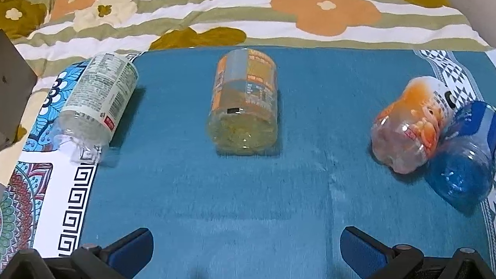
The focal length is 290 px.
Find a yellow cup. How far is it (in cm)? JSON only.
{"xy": [245, 106], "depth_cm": 21.9}
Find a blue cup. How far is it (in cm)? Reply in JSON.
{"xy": [466, 158], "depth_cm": 18.9}
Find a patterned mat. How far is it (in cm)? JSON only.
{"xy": [30, 197], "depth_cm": 25.7}
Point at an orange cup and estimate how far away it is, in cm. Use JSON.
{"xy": [411, 125], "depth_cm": 20.2}
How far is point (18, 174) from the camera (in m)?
0.27
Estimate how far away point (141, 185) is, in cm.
25.7
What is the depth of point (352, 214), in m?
0.23
